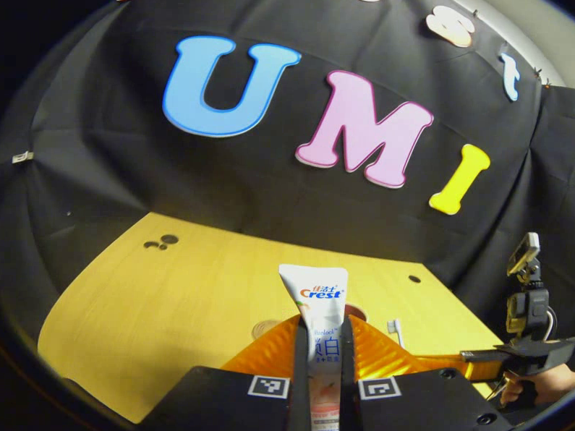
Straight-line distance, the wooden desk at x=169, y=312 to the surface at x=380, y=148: 69.6 cm.
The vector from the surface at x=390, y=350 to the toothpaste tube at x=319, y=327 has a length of 4.5 cm.
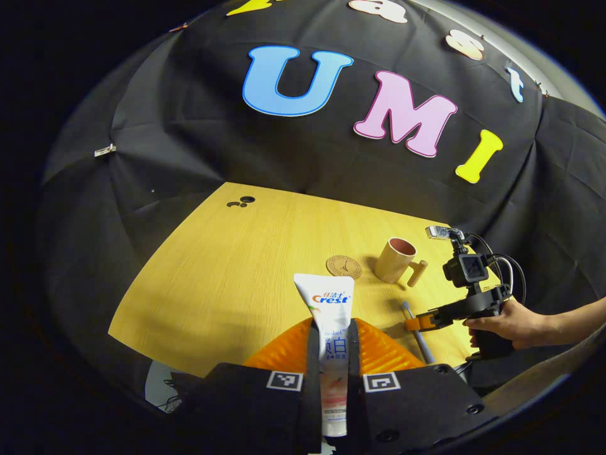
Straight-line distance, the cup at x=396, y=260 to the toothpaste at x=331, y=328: 36.6 cm.
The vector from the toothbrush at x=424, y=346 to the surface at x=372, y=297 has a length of 17.3 cm.
